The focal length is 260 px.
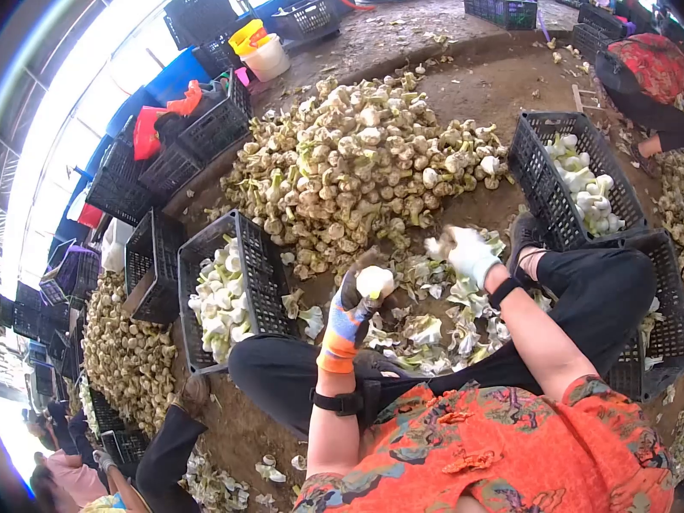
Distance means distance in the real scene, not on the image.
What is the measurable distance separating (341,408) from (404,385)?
131 mm

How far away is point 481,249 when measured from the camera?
1.308 feet

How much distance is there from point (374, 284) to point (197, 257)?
2.374 ft

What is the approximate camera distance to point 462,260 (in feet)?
1.342

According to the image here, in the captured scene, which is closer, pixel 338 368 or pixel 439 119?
pixel 338 368

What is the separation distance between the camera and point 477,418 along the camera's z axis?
0.751 ft

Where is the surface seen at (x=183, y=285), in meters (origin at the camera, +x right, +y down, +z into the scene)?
(-0.502, 0.084, 0.720)

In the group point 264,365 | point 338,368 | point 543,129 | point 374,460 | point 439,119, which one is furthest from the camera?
point 439,119

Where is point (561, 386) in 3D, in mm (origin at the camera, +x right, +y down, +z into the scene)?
(280, 168, 219)

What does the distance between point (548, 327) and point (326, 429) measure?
0.362m

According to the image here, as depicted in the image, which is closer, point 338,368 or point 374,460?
point 374,460

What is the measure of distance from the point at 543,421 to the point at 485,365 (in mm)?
238

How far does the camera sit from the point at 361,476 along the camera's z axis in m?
0.198

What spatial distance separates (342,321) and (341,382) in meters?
0.096

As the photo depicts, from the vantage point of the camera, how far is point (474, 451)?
0.587 ft

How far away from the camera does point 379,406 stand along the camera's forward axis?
0.384 metres

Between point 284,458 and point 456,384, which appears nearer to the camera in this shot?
point 456,384

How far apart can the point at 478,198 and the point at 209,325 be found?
35.78 inches

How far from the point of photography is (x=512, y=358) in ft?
1.252

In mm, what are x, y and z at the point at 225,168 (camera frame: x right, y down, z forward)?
(-547, -408, 1088)

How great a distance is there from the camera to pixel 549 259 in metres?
0.452

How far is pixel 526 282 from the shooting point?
535mm

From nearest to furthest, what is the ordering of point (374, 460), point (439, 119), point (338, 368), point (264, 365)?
point (374, 460), point (338, 368), point (264, 365), point (439, 119)
